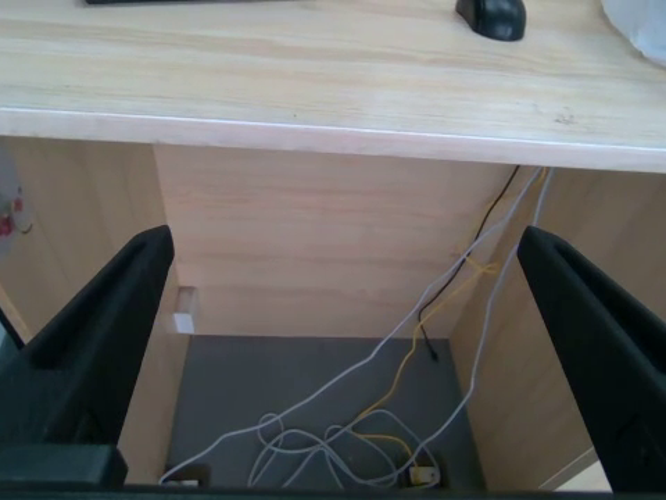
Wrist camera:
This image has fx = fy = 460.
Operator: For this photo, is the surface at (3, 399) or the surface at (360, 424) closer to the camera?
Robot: surface at (3, 399)
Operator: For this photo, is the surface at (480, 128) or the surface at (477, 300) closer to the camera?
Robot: surface at (480, 128)
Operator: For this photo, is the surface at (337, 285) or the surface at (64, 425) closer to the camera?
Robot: surface at (64, 425)
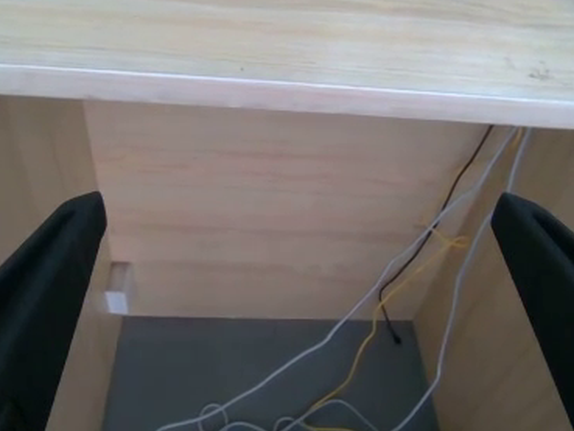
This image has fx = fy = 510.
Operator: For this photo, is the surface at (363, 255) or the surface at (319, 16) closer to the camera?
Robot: surface at (319, 16)
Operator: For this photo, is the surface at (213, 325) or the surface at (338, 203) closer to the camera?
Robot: surface at (338, 203)
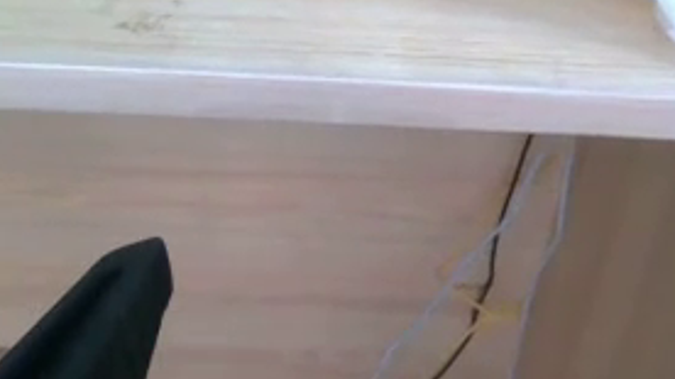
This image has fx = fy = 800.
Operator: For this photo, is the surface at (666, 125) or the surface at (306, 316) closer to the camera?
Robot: surface at (666, 125)
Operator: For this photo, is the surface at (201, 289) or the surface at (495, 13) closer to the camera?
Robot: surface at (495, 13)
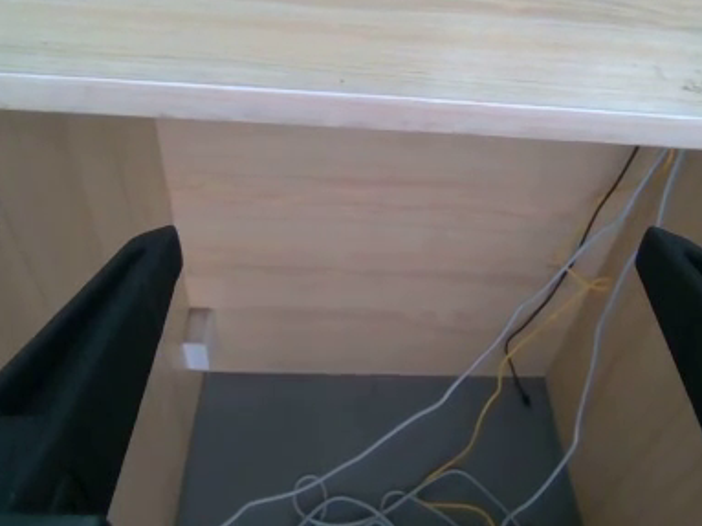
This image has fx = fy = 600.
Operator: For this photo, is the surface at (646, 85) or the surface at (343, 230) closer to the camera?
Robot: surface at (646, 85)
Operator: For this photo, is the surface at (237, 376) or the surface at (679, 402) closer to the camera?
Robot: surface at (679, 402)
